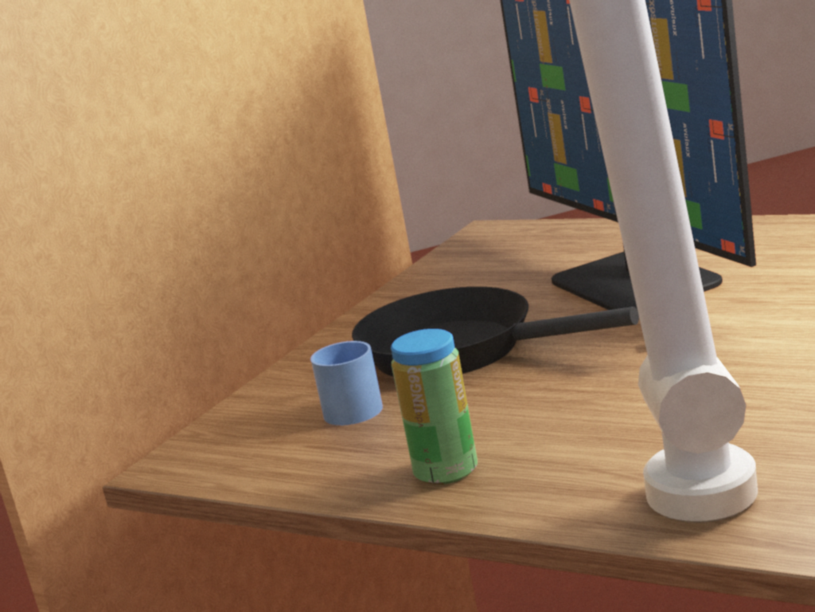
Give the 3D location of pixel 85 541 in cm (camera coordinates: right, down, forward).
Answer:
(-42.7, 31.2, 166.7)

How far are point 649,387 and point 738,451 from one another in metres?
0.119

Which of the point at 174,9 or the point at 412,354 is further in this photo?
the point at 174,9

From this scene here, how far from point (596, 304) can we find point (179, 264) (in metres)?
0.599

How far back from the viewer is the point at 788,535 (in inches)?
44.22

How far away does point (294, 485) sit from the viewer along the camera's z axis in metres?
1.391

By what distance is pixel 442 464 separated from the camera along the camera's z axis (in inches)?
51.85

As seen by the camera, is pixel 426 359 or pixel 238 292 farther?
pixel 238 292

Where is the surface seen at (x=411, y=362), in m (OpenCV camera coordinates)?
(0.004, 0.057, 1.284)

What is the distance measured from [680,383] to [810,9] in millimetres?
4854

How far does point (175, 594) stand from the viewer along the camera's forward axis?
1.821 metres

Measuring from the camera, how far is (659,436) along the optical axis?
1.346 meters

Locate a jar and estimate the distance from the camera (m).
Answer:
[434, 406], 1.295 m

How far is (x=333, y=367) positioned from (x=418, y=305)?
315 millimetres

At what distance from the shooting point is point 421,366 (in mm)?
1284

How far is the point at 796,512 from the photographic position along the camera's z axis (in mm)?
1155

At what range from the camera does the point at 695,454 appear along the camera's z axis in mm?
1165

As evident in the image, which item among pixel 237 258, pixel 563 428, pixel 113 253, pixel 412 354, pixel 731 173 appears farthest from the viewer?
pixel 237 258
